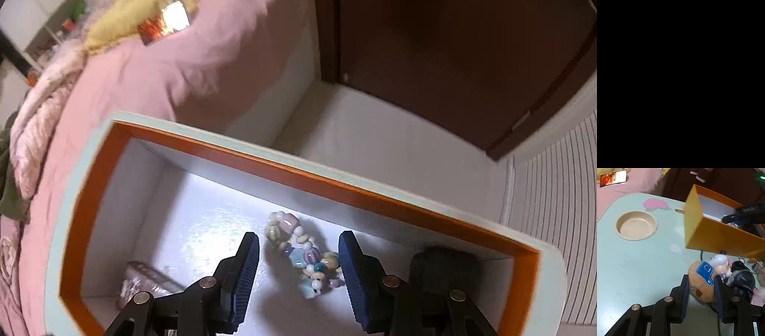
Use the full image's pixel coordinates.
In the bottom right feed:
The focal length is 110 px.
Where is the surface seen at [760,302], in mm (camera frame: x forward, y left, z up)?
(139, -132, -91)

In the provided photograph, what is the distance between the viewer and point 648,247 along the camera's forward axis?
0.543ft

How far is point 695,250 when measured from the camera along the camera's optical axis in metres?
0.19

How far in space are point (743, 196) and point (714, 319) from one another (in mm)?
913

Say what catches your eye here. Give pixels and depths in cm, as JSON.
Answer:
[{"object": "pale green bench", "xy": [621, 264], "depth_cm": 13.5}, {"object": "tan plush toy", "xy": [701, 283], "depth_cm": 10.8}, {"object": "orange box", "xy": [719, 234], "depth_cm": 15.7}]

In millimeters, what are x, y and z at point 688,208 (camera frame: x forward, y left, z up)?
(207, -12, 87)

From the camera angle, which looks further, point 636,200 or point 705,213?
point 705,213

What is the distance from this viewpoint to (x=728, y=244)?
177mm

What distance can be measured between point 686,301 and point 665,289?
5.5 cm

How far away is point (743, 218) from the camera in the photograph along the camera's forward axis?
17.5 centimetres

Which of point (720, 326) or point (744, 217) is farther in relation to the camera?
point (744, 217)

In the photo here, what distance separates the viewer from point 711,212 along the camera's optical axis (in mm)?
267

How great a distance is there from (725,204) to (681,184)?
62.6 cm

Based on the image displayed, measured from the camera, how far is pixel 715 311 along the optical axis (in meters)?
0.13

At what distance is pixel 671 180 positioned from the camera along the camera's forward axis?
27.39 inches

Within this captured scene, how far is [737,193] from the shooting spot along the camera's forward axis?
27.46 inches

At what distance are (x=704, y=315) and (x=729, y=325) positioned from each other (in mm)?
44
